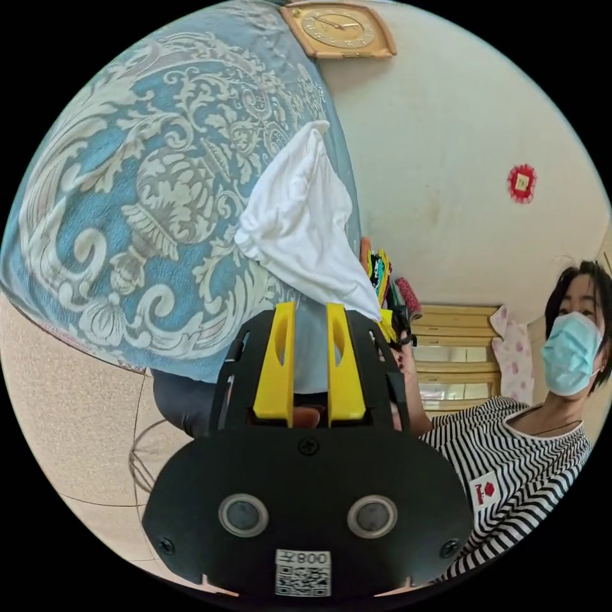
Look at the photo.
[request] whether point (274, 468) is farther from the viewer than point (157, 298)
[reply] no
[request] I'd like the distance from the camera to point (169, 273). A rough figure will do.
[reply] 112 millimeters.
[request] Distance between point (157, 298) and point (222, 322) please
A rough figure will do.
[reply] approx 70 millimeters
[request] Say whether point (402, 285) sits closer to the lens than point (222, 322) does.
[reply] no
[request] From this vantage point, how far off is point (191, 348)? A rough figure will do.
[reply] Looks like 138 millimeters.
